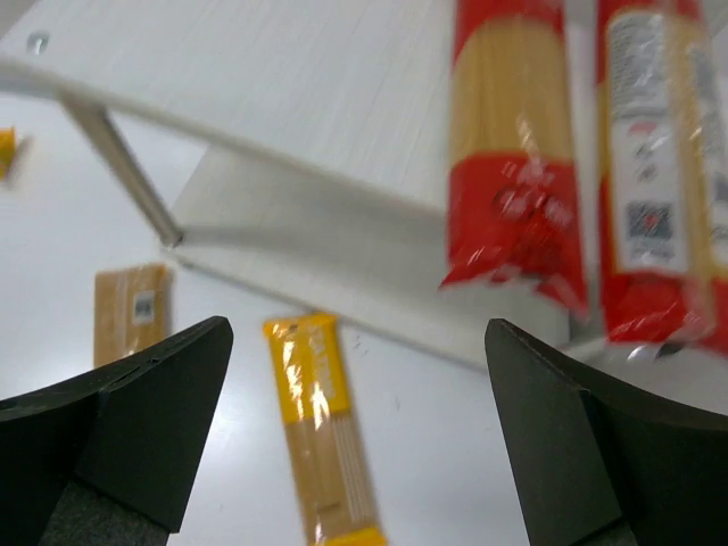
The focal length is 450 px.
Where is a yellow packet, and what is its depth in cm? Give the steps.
Position in the image: (322, 432)
Endpoints: (288, 442), (356, 426)
Size in the image = √((356 - 288)² + (442 - 426)²) = 70 px
Actual size ≈ 8.0 cm
Depth = focal length · actual size / size in the image = 450 · 8.0 / 70 = 51.4 cm
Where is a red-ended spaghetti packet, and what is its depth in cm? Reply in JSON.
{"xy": [514, 224], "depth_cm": 22.4}
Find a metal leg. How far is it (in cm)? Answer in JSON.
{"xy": [92, 118], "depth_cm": 32.9}
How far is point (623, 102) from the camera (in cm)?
28.0
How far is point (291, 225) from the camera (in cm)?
56.4
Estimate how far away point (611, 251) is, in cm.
24.8
